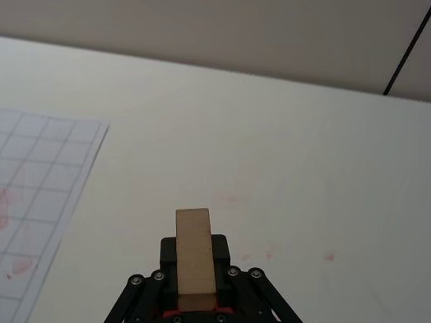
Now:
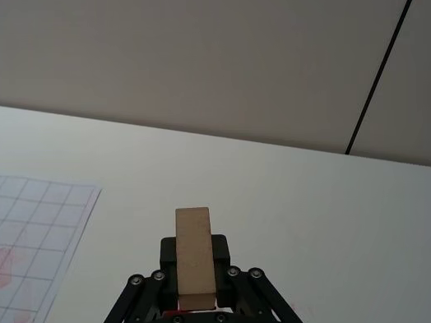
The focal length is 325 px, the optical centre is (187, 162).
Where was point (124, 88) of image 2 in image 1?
[133, 13]
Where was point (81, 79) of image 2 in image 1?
[82, 2]
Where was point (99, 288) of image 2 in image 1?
[112, 233]
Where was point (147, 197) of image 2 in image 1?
[163, 135]
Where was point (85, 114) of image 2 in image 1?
[87, 47]
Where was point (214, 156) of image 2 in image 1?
[237, 93]
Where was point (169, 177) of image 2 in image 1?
[186, 113]
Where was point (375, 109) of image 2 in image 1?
[425, 40]
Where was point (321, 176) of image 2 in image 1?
[359, 116]
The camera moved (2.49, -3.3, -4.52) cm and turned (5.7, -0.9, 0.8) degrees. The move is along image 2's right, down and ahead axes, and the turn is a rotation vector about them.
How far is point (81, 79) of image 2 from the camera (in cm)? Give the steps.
In image 1: (82, 2)
Lens distortion: small
Without the rotation = (82, 2) rotated by (-5.7, 0.9, -0.8) degrees = (90, 42)
Parallax in y = 42 - 79 = -37 px
Pixels from centre = 42 - 162 = -120 px
Depth = (focal length * move down - pixels from centre * move ahead) / parallax = (325 * (-3.3) - (-120) * (-4.52)) / (-37) = (-1072.5 - 542.4) / (-37) = -1614.9 / (-37) = 43.6 cm
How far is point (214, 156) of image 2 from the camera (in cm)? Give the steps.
In image 1: (237, 93)
Lens distortion: small
Without the rotation = (237, 93) rotated by (-5.7, 0.9, -0.8) degrees = (241, 125)
Parallax in y = 125 - 156 = -31 px
Pixels from centre = 125 - 162 = -37 px
Depth = (focal length * move down - pixels from centre * move ahead) / parallax = (325 * (-3.3) - (-37) * (-4.52)) / (-31) = (-1072.5 - 167.24) / (-31) = -1239.74 / (-31) = 40.0 cm
